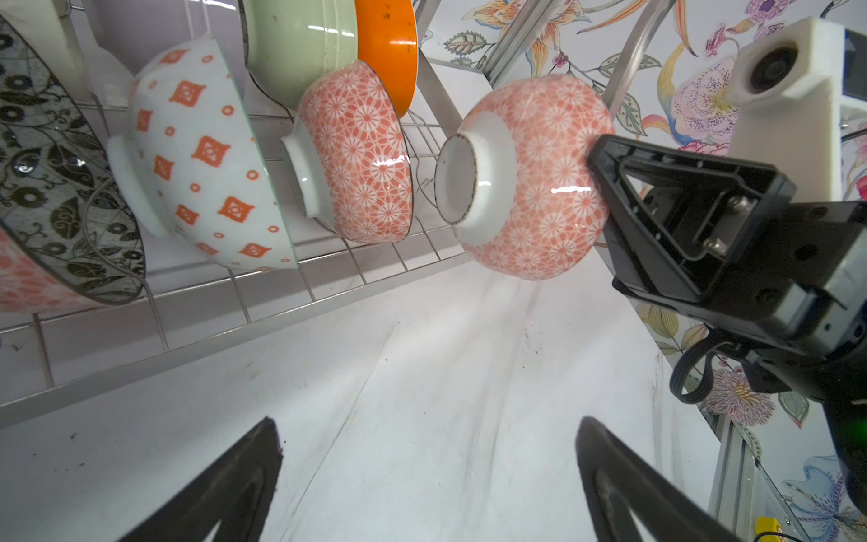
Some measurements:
**What's the approach-axis offset to the pink bowl seen at (522, 206) from the fingertips?
1. 4 cm 2. 8 cm**
2

**In the wrist view, how should the gripper be shifted to sit in line with the pink bowl seen at (522, 206)?
1. left 5 cm, down 4 cm 2. left 5 cm, up 4 cm 3. right 5 cm, up 4 cm 4. right 5 cm, down 4 cm**
3

